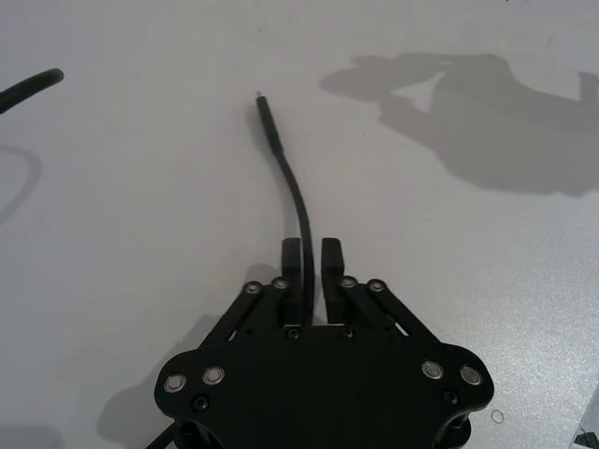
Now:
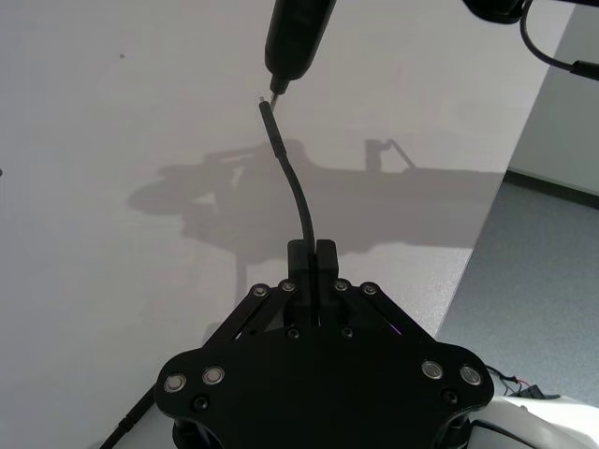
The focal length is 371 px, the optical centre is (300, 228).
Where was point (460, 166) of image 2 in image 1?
out of view
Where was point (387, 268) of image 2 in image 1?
[535, 270]
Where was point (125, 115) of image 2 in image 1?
[221, 46]
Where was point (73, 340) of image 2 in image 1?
[139, 292]
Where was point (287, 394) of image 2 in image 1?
on the gripper
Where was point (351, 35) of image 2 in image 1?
out of view
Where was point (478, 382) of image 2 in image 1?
on the gripper
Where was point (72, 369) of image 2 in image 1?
[134, 327]
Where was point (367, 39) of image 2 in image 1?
out of view
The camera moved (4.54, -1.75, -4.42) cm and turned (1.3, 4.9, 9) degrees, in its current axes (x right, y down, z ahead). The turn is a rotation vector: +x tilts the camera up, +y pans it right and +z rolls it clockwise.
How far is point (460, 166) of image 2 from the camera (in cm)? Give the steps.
In image 1: out of view, so can't triangulate
Estimated depth ≈ 26.8 cm
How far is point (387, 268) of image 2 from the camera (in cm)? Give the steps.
In image 1: (535, 270)
Lens distortion: small
With the camera's turn undone = (535, 270) rotated by (-1.3, -4.9, -9) degrees = (497, 243)
Disparity in x = 497 - 387 = 110 px
Pixels from centre = 497 - 300 = 197 px
Depth = (focal length * move right - pixels from centre * move ahead) / disparity = (371 * 4.54 - 197 * (-4.42)) / 110 = (1684.34 - (-870.74)) / 110 = 2555.08 / 110 = 23.2 cm
